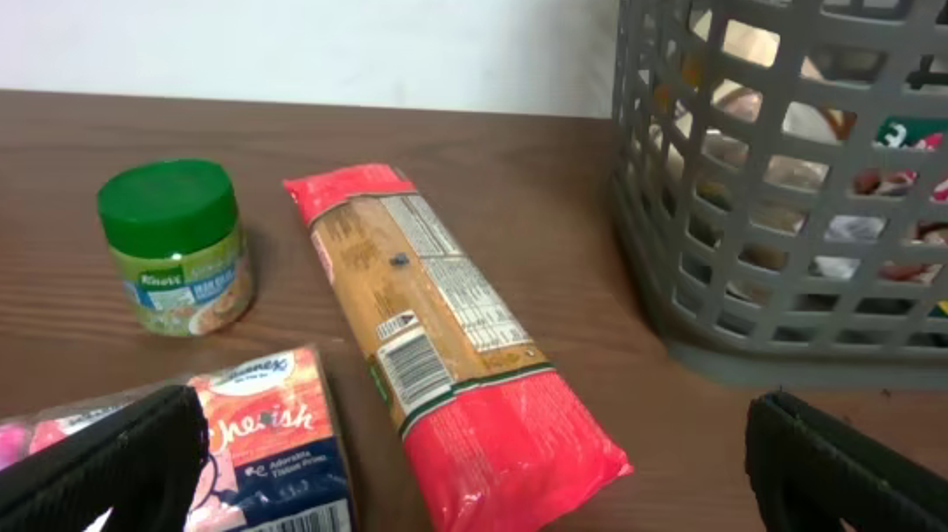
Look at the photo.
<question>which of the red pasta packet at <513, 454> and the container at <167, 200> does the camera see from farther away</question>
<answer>Farther: the container</answer>
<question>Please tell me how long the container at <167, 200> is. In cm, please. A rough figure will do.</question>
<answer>close to 10 centimetres</answer>
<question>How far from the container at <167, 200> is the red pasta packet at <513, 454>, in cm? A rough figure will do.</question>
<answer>About 21 centimetres.</answer>
